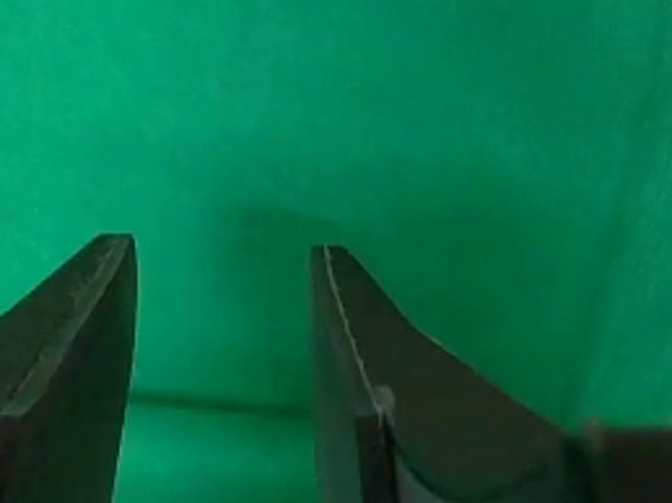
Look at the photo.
How far back from the lens is point [37, 379] (cm)?
Answer:
roughly 9.5 cm
How far back from the lens is point [141, 133] (cm)?
Answer:
roughly 18.2 cm
How far back from the lens is point [89, 37] (cm)?
Answer:
roughly 17.7 cm
How far back from the lens is point [408, 302] (cm)?
Answer:
roughly 18.9 cm
